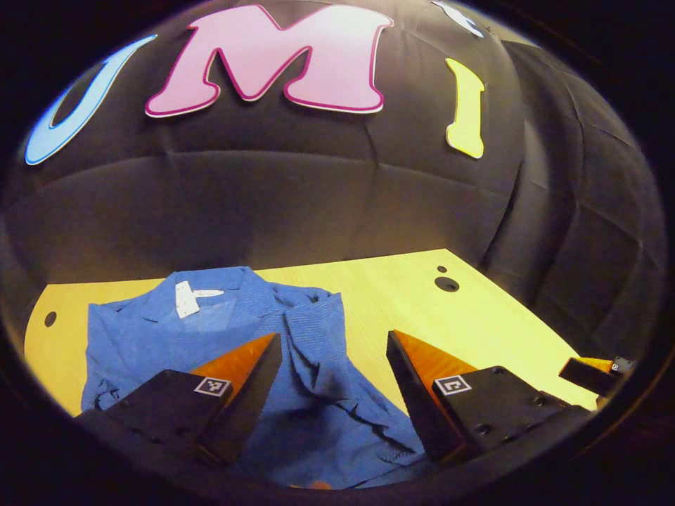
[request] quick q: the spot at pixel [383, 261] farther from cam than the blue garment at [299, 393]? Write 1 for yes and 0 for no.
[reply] 1
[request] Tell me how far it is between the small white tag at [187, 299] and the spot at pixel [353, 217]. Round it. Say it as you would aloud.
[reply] Thirty-five centimetres
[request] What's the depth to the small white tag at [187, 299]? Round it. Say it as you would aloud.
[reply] Twenty-nine centimetres
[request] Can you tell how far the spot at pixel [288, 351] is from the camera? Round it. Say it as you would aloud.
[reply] Twenty-four centimetres
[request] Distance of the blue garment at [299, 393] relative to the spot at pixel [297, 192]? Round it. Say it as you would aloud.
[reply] Thirty-four centimetres
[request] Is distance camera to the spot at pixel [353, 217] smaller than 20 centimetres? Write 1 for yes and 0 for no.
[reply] 0
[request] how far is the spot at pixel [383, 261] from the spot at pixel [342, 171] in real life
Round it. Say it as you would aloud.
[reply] Twenty-four centimetres
